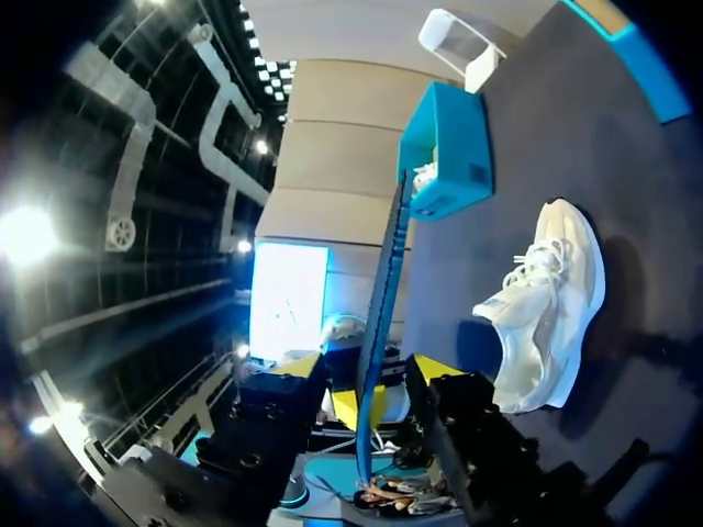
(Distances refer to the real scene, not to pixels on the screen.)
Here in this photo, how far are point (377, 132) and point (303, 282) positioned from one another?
179.0cm

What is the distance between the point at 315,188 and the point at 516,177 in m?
2.213

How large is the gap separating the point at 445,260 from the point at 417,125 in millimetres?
448

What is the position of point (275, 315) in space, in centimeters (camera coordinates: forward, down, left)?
(187.1, 39.8, 79.9)

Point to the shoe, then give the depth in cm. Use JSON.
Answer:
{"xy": [549, 309], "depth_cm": 18.5}

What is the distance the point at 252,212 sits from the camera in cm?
532.7

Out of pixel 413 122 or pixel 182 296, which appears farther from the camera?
pixel 182 296

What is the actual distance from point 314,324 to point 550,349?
1902 millimetres

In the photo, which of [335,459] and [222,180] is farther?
[222,180]

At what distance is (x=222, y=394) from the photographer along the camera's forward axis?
4756 mm

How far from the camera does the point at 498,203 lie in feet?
1.383

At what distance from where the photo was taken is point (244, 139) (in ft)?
15.276

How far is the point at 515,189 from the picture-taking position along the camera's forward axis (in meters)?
0.360

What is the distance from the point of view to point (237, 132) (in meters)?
4.308

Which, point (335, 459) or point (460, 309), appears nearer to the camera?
point (460, 309)

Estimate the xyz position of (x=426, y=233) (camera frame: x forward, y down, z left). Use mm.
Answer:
(846, -138, -224)

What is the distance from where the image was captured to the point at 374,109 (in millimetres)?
2116

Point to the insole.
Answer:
(387, 276)

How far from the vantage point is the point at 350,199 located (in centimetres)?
228.9
